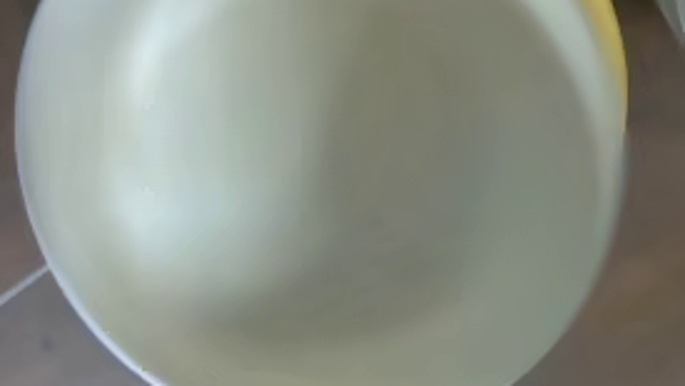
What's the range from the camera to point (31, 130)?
0.164 m

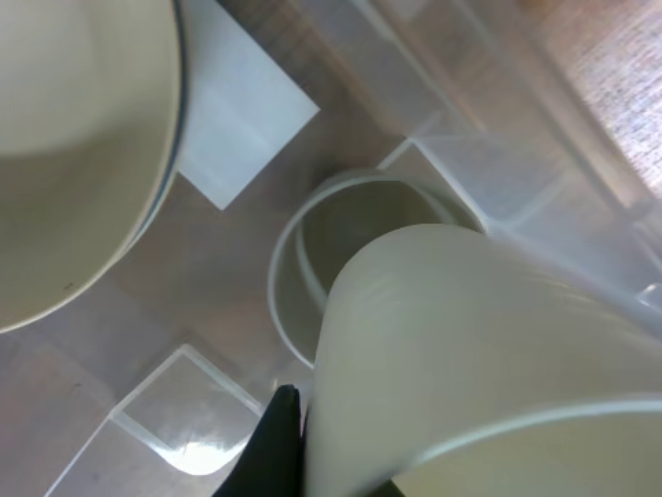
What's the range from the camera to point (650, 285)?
0.258 m

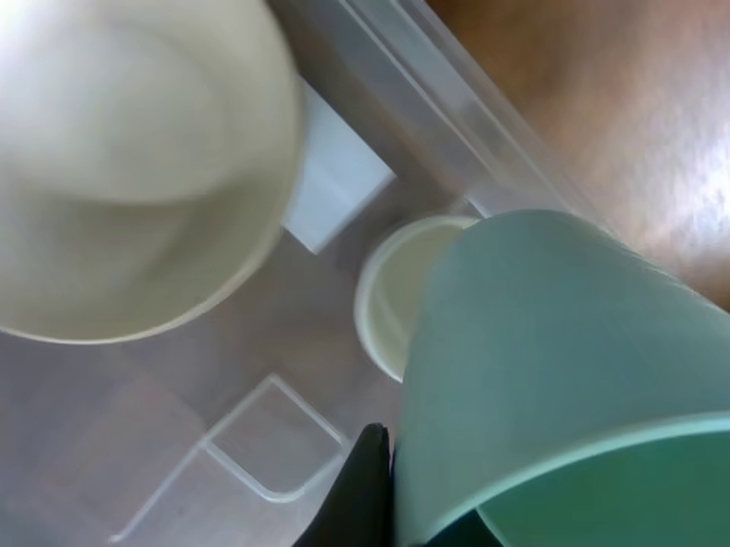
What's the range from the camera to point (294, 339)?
0.328 m

